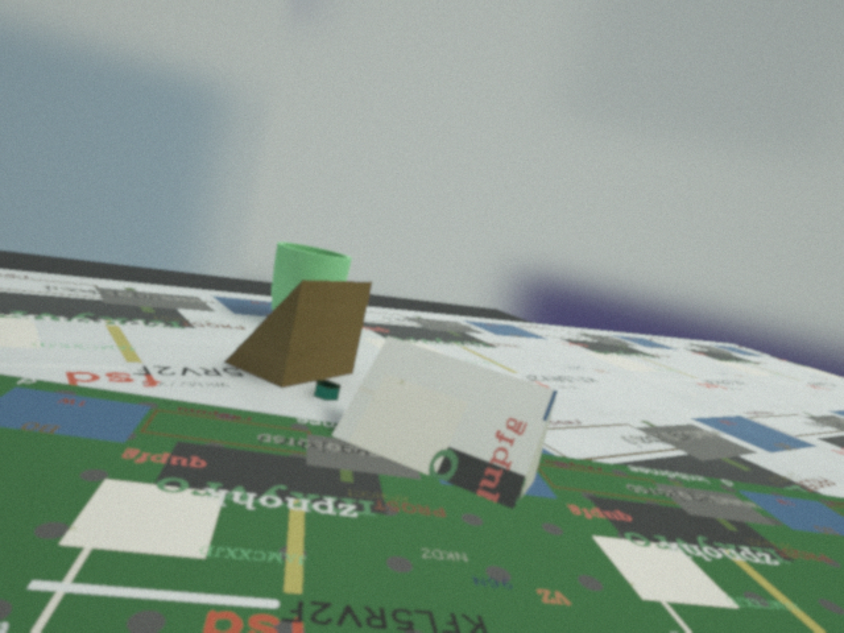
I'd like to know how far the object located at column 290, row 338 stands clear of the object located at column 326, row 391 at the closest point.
Approximately 11 millimetres
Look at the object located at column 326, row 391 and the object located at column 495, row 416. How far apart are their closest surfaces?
Approximately 24 millimetres
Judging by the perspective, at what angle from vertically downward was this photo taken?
Approximately 81°
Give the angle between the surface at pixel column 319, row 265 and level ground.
Approximately 89°
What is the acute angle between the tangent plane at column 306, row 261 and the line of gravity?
Approximately 1°
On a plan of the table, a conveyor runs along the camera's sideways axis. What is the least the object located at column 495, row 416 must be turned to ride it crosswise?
Approximately 68°
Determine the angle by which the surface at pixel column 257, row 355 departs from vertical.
Approximately 0°
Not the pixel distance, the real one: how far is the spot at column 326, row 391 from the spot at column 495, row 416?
Approximately 93 millimetres
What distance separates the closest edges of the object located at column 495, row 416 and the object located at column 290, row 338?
Approximately 49 millimetres
